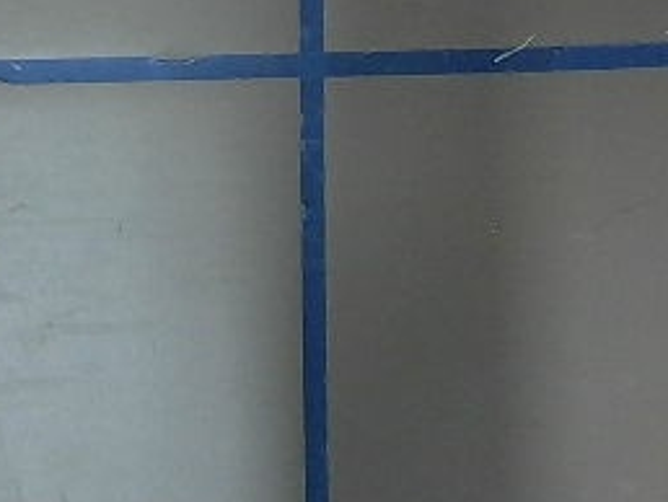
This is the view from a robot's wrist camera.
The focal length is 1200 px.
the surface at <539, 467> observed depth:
52.2 cm
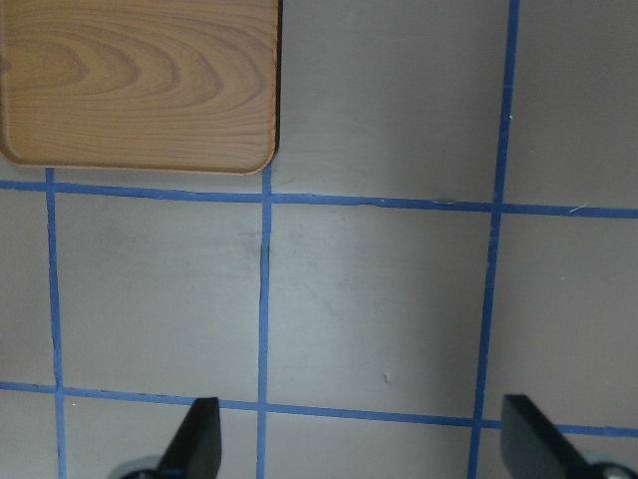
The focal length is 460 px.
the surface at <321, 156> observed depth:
48.2 cm
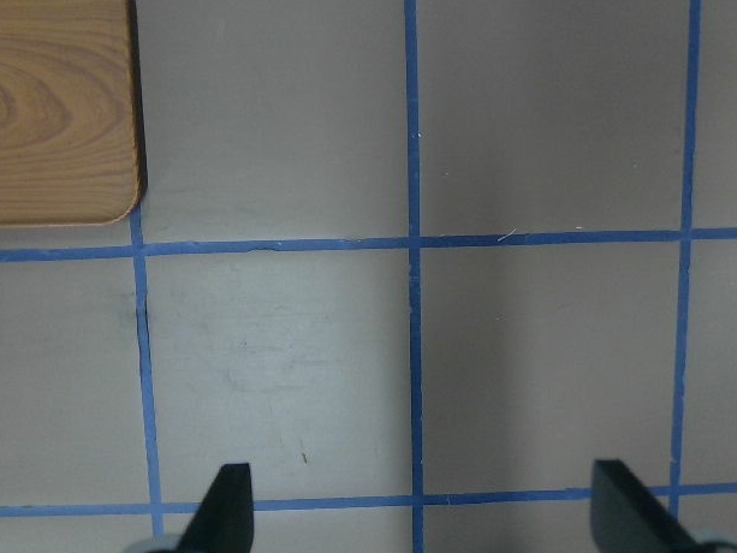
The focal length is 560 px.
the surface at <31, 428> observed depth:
50.5 cm
